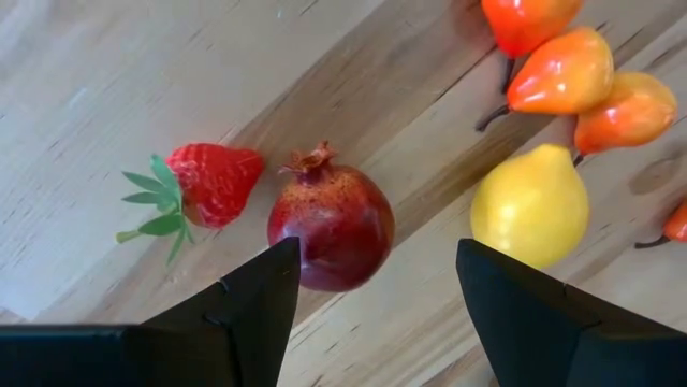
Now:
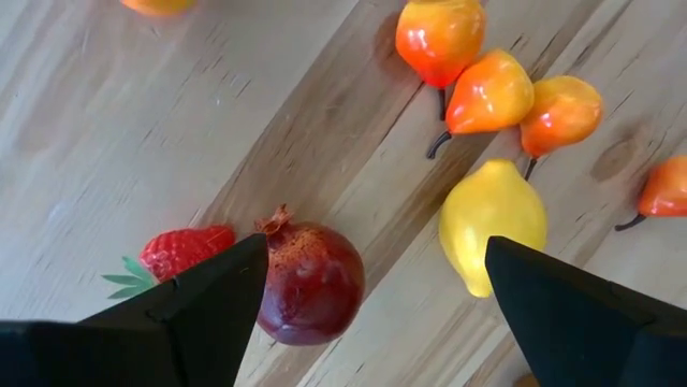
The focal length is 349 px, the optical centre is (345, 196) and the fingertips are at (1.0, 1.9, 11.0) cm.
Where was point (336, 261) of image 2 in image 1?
[373, 209]
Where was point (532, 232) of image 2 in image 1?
[573, 228]
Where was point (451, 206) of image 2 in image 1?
[490, 185]
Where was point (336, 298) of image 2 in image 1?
[365, 247]
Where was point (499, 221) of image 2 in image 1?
[541, 211]
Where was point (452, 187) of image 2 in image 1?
[494, 166]
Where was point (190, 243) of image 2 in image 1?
[221, 160]
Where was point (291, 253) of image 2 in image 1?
[329, 191]
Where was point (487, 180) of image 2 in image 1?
[538, 164]
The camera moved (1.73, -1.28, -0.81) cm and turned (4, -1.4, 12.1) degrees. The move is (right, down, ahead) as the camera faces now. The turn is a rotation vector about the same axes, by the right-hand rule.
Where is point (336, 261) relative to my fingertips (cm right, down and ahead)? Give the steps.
In image 1: (373, 209)
Lens distortion: small
Corrected for the turn = (373, 209) rotated by (-4, 1.4, -12.1) degrees = (386, 226)
Parallax in x = 386 - 336 = 50 px
Pixels from centre = 386 - 345 = 41 px
Depth = (focal length * move right - pixels from centre * move ahead) / parallax = (349 * 1.73 - 41 * (-0.81)) / 50 = (603.77 - (-33.21)) / 50 = 636.98 / 50 = 12.7 cm
Right of the camera = (x - centre x) * depth / focal length = (336 - 345) * 12.7 / 349 = -0.3 cm
Down from the camera = (y - centre y) * depth / focal length = (261 - 196) * 12.7 / 349 = 2.4 cm
From the fingertips = (right, down, depth) - fingertips = (-0.3, 2.4, 12.7) - (1.0, 1.9, 11.0) = (-1.3, 0.5, 1.7) cm
Between the fingers? maybe
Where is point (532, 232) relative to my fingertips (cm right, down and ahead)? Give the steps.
In image 1: (573, 228)
Lens distortion: small
Corrected for the turn = (573, 228) rotated by (-4, 1.4, -12.1) degrees = (591, 203)
Parallax in x = 591 - 532 = 59 px
Pixels from centre = 591 - 345 = 246 px
Depth = (focal length * move right - pixels from centre * move ahead) / parallax = (349 * 1.73 - 246 * (-0.81)) / 59 = (603.77 - (-199.26)) / 59 = 803.03 / 59 = 13.6 cm
Right of the camera = (x - centre x) * depth / focal length = (532 - 345) * 13.6 / 349 = 7.3 cm
Down from the camera = (y - centre y) * depth / focal length = (232 - 196) * 13.6 / 349 = 1.4 cm
From the fingertips = (right, down, depth) - fingertips = (7.3, 1.4, 13.6) - (1.0, 1.9, 11.0) = (6.3, -0.5, 2.6) cm
Between the fingers? no
